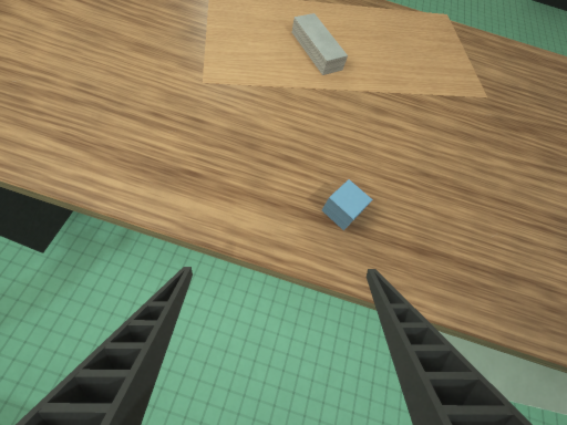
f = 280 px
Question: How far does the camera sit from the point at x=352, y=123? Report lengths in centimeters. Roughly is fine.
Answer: The camera is separated from the point at x=352, y=123 by 36cm.

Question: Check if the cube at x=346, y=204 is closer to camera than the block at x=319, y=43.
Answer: Yes.

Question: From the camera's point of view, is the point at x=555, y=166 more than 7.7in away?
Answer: Yes.

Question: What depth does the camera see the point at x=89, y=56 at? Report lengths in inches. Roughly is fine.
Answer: In this image, the depth of the point at x=89, y=56 is roughly 14in.

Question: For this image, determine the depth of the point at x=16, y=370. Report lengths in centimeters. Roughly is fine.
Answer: From where the picture was taken, the point at x=16, y=370 is about 92cm away.

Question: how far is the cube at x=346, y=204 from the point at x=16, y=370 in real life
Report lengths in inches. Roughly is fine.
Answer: The point at x=16, y=370 and the cube at x=346, y=204 are 50in apart.

